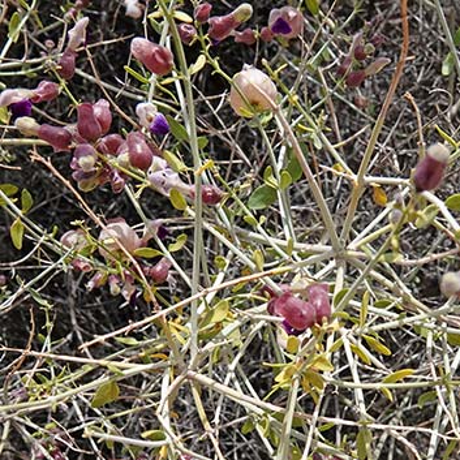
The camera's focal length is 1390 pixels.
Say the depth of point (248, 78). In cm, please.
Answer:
43.1cm
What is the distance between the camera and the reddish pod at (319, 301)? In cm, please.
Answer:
42.2cm
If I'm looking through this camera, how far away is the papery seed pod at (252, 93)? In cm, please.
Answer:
43.5cm
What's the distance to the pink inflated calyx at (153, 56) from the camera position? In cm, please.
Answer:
44.7cm
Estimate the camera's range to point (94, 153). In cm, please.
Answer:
44.6cm
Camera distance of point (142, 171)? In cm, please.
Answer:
45.4cm
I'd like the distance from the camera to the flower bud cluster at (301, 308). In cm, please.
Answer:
41.7cm
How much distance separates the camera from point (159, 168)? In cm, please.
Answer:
46.4cm
